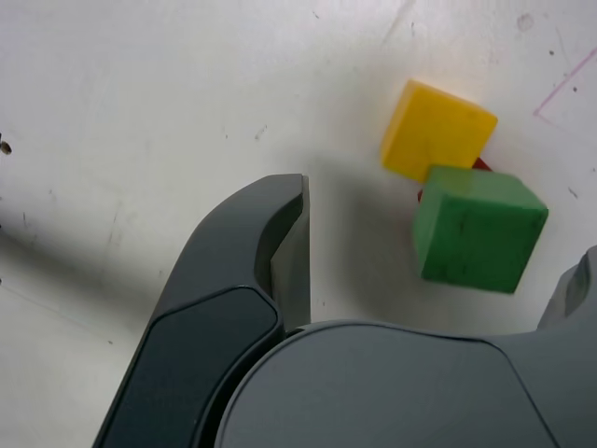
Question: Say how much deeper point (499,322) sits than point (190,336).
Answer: 0.183 meters

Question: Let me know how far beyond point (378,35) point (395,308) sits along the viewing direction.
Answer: 0.078 meters

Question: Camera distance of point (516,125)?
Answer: 0.192 meters

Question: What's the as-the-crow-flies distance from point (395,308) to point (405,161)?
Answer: 0.126 meters

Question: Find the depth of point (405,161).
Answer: 0.177 meters

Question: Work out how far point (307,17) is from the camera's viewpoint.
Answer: 0.186 meters

